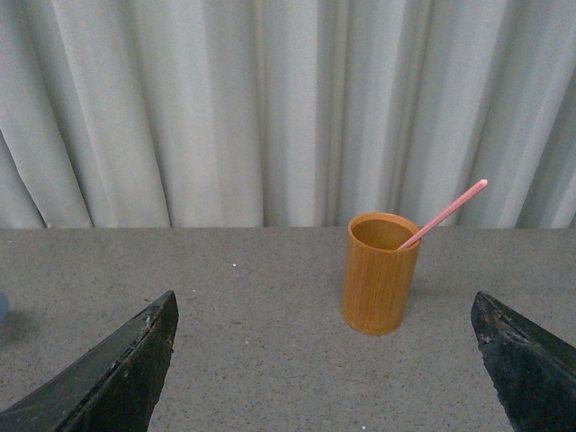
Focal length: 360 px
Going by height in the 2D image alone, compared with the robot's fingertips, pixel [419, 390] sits lower.
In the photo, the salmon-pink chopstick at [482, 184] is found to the right of the gripper.
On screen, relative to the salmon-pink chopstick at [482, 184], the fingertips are lower.
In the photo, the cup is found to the right of the gripper.
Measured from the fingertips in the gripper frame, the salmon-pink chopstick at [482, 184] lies 16.9 centimeters right, 6.4 centimeters down and 22.3 centimeters forward.
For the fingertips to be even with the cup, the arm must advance 23.1 centimeters.
